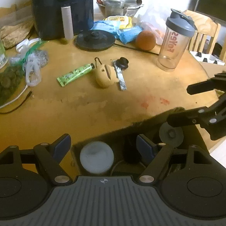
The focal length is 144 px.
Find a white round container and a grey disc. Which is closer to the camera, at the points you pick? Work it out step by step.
White round container: at (96, 157), depth: about 21.7 cm
Grey disc: at (171, 134), depth: about 26.6 cm
Comparison: 21.7 < 26.6
Closer to the camera: white round container
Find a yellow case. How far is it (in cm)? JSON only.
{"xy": [104, 76], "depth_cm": 35.7}
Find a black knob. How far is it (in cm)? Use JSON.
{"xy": [123, 61], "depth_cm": 41.5}
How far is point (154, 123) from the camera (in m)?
0.276
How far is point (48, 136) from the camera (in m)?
0.300
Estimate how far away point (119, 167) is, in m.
0.257
